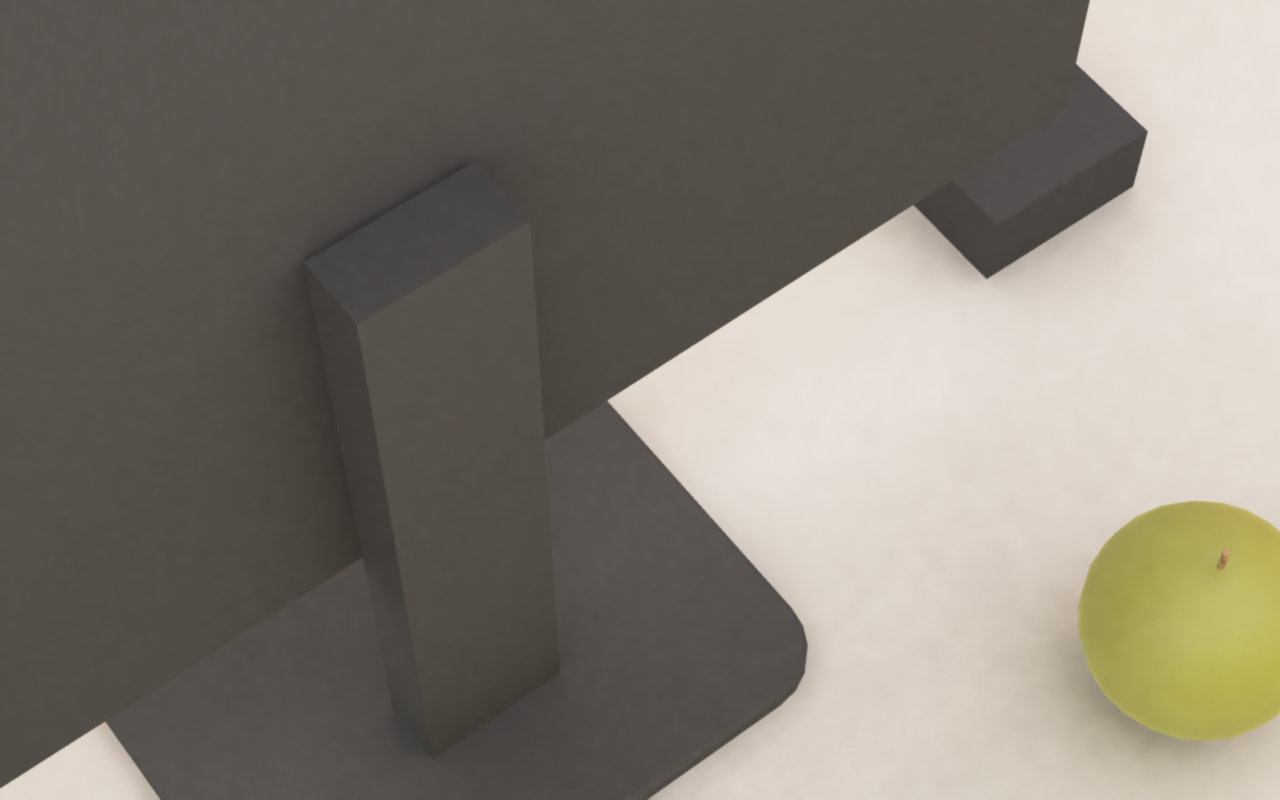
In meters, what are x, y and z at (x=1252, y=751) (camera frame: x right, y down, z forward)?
(0.216, 0.124, 0.892)

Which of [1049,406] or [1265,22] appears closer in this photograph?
[1049,406]

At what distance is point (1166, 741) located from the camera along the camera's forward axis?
89.4cm

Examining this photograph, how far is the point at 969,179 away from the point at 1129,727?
223 millimetres

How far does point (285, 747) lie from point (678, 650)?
142mm

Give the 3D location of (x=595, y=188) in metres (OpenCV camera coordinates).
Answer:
(-0.013, -0.061, 0.733)

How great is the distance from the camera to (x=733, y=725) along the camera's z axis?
0.89m

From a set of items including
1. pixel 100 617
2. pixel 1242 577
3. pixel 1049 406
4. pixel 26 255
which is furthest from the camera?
pixel 1049 406

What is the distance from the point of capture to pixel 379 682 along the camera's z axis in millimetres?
896

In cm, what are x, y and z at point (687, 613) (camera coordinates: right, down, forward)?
(1.7, 7.7, 91.0)

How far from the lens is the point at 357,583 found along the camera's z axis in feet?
3.01

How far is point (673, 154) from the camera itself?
0.75 meters

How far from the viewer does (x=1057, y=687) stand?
2.969 feet

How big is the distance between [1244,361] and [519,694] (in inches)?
12.36

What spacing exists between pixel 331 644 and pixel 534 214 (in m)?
0.24

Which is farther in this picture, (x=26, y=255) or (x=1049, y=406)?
(x=1049, y=406)

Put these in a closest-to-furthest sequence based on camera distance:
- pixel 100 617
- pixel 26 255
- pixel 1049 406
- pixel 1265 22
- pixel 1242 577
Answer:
pixel 26 255 < pixel 100 617 < pixel 1242 577 < pixel 1049 406 < pixel 1265 22

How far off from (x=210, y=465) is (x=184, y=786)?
0.21m

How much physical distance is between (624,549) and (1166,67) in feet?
1.07

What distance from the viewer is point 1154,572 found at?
33.39 inches

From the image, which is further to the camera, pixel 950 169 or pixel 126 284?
pixel 950 169

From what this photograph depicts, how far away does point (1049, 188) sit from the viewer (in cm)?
97.8

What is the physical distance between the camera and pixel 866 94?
2.614ft
